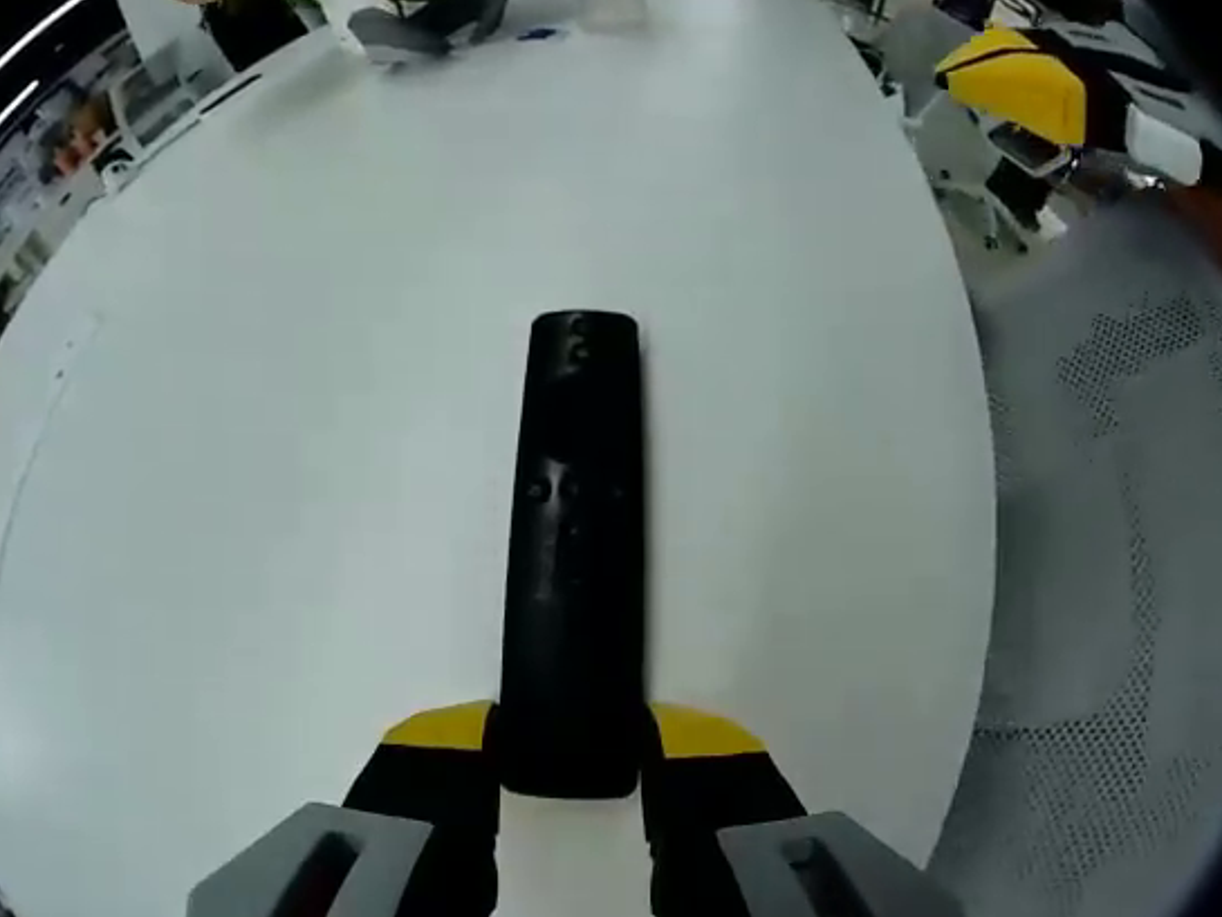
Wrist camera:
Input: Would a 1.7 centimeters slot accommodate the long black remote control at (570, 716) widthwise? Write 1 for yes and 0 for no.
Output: 0
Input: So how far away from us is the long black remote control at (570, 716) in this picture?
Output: ~4.1 inches
